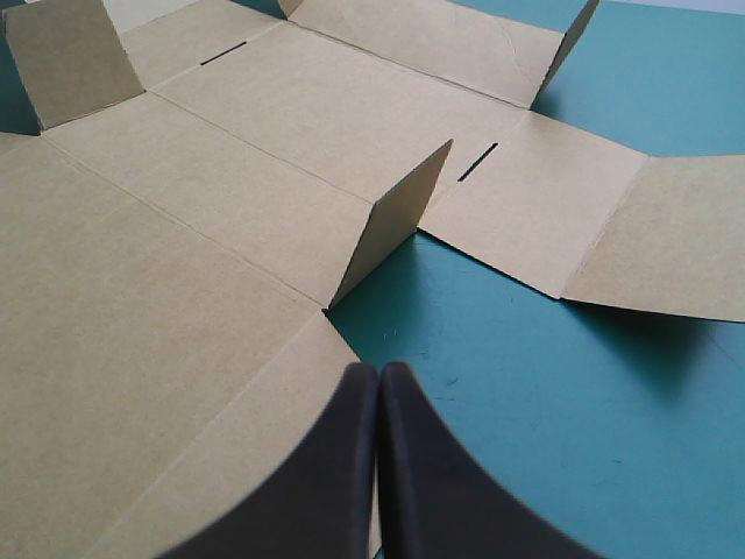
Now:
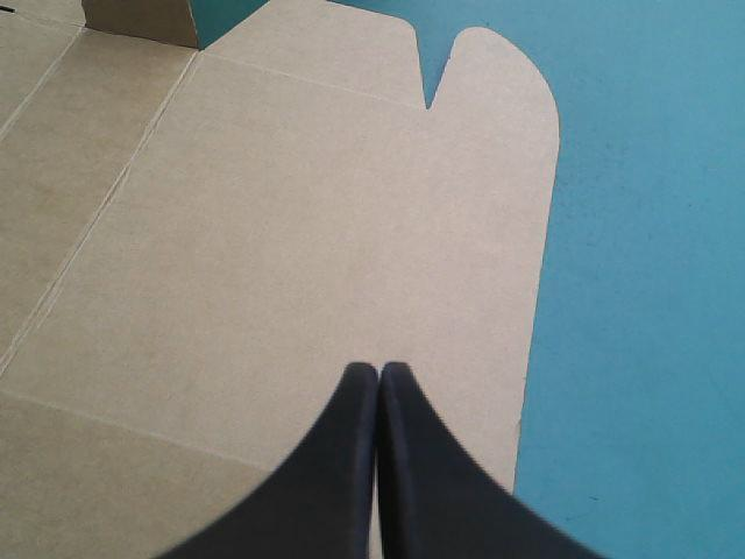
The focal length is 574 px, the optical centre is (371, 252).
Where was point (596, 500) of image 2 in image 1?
[620, 461]
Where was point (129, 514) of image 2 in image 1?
[116, 517]
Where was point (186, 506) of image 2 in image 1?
[180, 503]
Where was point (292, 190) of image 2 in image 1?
[275, 209]
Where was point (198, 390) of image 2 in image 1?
[189, 389]
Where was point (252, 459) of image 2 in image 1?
[249, 451]
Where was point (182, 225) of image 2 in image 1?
[167, 244]
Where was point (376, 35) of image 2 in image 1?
[344, 87]
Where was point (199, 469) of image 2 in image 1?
[193, 466]
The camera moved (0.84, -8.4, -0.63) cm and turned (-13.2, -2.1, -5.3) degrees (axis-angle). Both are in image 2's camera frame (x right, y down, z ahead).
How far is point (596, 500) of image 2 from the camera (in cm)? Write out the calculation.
In image 1: (620, 461)
Lens distortion: small
With the camera's turn undone = (620, 461) rotated by (13.2, 2.1, 5.3) degrees = (616, 344)
Parallax in y = 344 − 500 = -156 px
Pixels from centre = 344 − 252 = 92 px
Depth = (focal length × move down − pixels from centre × move ahead) ÷ parallax = (574 × (-8.4) − 92 × (-0.63)) ÷ (-156) = (-4821.6 − (-57.96)) ÷ (-156) = -4763.64 ÷ (-156) = 30.5 cm
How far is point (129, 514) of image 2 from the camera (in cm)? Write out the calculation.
In image 1: (116, 517)
Lens distortion: small
With the camera's turn undone = (116, 517) rotated by (13.2, 2.1, 5.3) degrees = (142, 346)
Parallax in y = 346 − 514 = -168 px
Pixels from centre = 346 − 252 = 94 px
Depth = (focal length × move down − pixels from centre × move ahead) ÷ parallax = (574 × (-8.4) − 94 × (-0.63)) ÷ (-168) = (-4821.6 − (-59.22)) ÷ (-168) = -4762.38 ÷ (-168) = 28.3 cm
